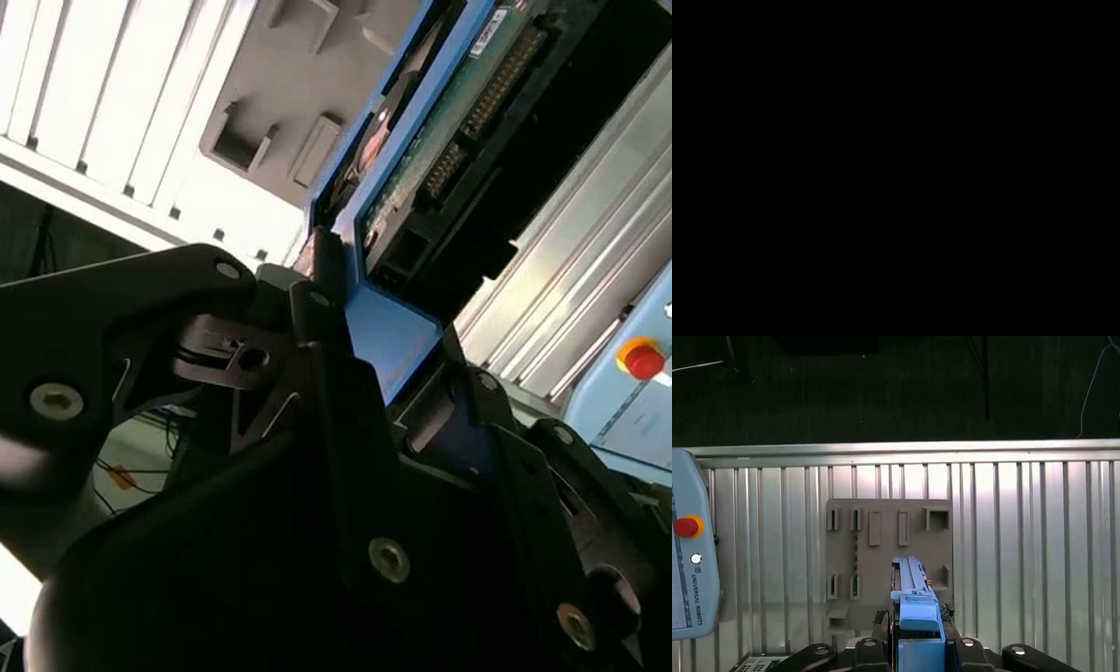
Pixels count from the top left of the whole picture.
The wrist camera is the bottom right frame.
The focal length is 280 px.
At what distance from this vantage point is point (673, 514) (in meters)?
0.417

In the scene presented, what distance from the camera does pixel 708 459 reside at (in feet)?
1.511

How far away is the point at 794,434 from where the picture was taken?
4.202 ft

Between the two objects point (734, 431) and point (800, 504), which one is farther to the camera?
point (734, 431)

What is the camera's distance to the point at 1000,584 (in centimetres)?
46.4

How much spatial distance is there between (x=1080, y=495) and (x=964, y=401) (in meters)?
0.944

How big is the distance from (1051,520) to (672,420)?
1591 mm

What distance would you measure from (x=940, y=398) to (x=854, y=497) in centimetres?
99.3

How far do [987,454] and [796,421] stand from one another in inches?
42.02

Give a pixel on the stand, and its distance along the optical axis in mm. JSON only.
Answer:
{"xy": [882, 553], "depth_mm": 451}

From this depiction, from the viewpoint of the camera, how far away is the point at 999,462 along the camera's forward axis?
46.5cm

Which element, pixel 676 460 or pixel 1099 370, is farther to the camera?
pixel 1099 370

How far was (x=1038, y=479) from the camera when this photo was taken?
46.5 cm

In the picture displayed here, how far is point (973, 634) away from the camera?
463 mm

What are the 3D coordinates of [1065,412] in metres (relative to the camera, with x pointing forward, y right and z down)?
(1.292, 0.800, -0.449)

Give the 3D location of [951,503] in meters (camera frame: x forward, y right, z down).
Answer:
(0.457, 0.090, -0.007)

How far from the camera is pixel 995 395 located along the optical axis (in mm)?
1285
